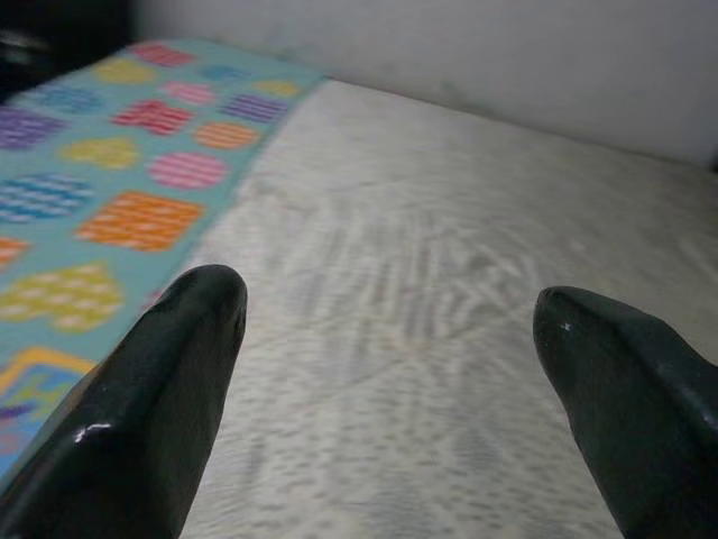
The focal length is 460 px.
Question: Depth reading at the surface at (x=62, y=81)? Round it. Say it as you would aloud.
Answer: Ninety-three centimetres.

Question: What's the as-the-crow-flies distance from the surface at (x=99, y=82) to the surface at (x=111, y=130)? Round it. Say it as you would aloud.
Answer: Twenty-one centimetres.

Question: Depth estimate for the surface at (x=99, y=82), please. Round it. Say it as you would aloud.
Answer: Ninety-six centimetres.

Question: Which sits closer to the camera, the surface at (x=111, y=130) or the surface at (x=632, y=430), in this frame?
Answer: The surface at (x=632, y=430).

Question: Would the surface at (x=263, y=298) be farther from the viewpoint than the surface at (x=152, y=75)? True or false?
Answer: False.

Question: How far into the scene is the surface at (x=298, y=460), counting from the camera? Round it. Say it as you would aloud.
Answer: Forty-two centimetres.

